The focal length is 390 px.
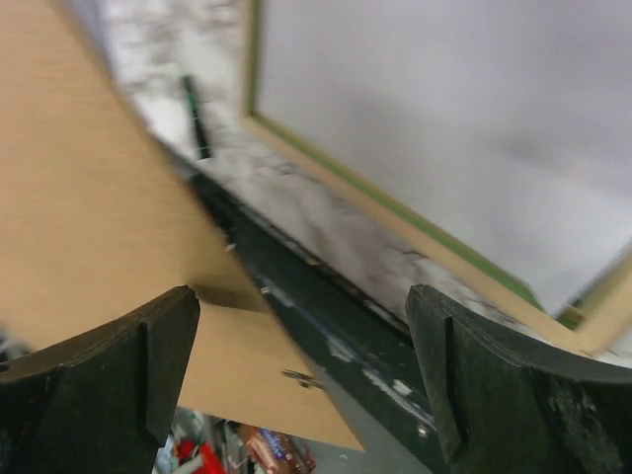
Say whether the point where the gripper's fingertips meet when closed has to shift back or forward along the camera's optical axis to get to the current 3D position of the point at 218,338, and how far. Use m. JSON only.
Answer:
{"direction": "forward", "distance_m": 0.030}

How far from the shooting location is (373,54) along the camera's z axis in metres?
0.256

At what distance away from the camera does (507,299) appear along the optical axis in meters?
0.235

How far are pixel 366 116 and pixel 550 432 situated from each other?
24.9cm

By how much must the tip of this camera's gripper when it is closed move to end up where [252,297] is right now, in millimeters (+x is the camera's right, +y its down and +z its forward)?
(-18, 2, -8)

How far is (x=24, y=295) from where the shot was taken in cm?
22.1

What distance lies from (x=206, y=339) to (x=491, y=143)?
0.186 metres

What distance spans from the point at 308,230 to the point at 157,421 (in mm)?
283

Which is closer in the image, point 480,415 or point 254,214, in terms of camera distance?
point 480,415

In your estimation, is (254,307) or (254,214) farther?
(254,214)

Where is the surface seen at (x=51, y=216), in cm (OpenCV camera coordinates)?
(-9.8, -0.8, 14.0)

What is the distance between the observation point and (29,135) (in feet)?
0.357

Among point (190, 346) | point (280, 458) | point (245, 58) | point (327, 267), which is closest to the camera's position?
point (190, 346)

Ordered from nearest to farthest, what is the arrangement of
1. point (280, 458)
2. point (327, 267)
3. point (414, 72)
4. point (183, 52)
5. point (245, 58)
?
point (414, 72) < point (245, 58) < point (327, 267) < point (183, 52) < point (280, 458)

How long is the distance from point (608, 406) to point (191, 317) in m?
0.121

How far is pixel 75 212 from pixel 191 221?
0.049 meters

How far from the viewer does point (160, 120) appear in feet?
1.838

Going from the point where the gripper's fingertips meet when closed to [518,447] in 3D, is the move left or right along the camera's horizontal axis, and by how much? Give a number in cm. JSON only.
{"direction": "right", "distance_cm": 4.2}

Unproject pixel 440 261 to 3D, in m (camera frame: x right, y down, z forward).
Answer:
(0.083, 0.015, 0.263)

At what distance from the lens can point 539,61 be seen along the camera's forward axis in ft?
0.616

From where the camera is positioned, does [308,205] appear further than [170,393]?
Yes

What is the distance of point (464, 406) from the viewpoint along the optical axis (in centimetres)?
9.5

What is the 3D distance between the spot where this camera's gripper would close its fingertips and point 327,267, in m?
0.236

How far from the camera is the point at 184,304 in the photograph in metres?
0.129

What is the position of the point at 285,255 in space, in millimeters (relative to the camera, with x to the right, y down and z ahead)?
(-37, 18, 435)

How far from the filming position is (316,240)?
1.243 ft

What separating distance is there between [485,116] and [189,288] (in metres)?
0.183
